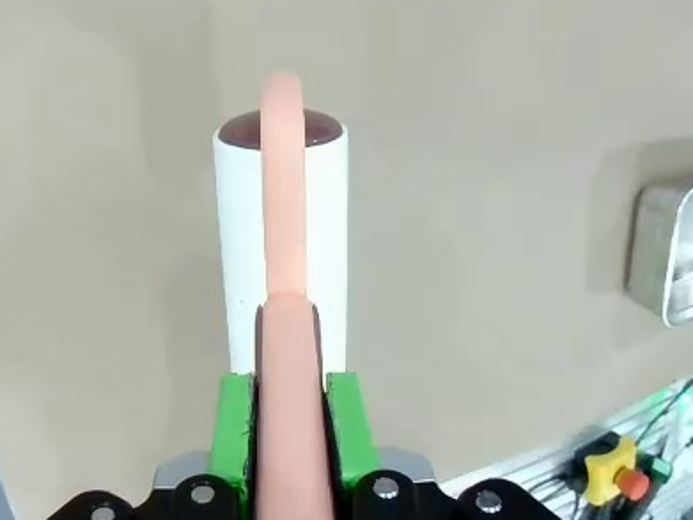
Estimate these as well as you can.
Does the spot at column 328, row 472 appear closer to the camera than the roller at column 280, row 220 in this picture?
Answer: Yes.
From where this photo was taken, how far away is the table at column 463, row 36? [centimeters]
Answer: 39.8
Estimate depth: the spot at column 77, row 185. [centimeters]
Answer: 32.4
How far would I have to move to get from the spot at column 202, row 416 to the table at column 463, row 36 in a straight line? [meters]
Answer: 0.300
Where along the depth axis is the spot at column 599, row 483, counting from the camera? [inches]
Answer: 32.2
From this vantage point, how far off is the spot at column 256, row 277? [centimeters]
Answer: 19.2
